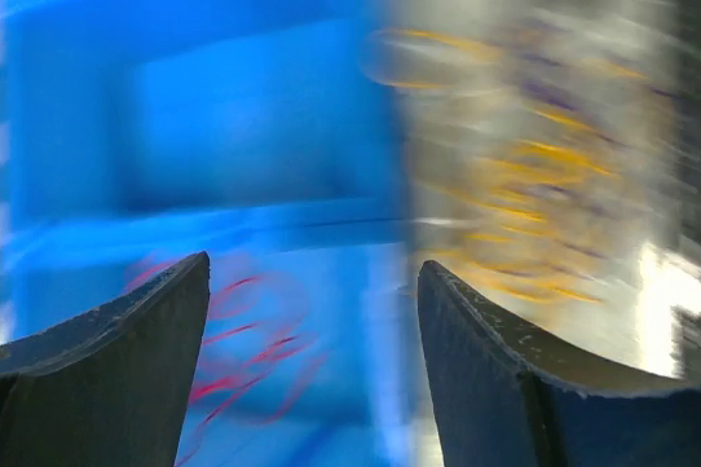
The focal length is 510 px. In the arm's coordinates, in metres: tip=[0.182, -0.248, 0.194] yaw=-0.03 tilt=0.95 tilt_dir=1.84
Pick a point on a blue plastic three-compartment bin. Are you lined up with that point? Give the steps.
Blue plastic three-compartment bin: pixel (189, 109)
Going straight down, the gripper lands at: (439, 241)
Gap right in the picture ~ -0.191 m
Gap up in the picture ~ 0.096 m
Picture right, in the arm's axes = (cos(yaw), sin(yaw)) = (cos(-0.03), sin(-0.03)) = (1.000, -0.030)
Picture up, in the arm's axes = (-sin(yaw), cos(yaw)) = (0.030, 1.000)
Move = gap right * picture right + gap up * picture up = -0.191 * (1.000, -0.030) + 0.096 * (0.030, 1.000) = (-0.188, 0.102) m
New position = tip + move = (0.182, -0.248) + (-0.188, 0.102) = (-0.006, -0.146) m
Length of the move = sqrt((-0.188)**2 + 0.102**2) = 0.214 m
Lined up (within 0.02 m)? 0.214 >= 0.02, so no
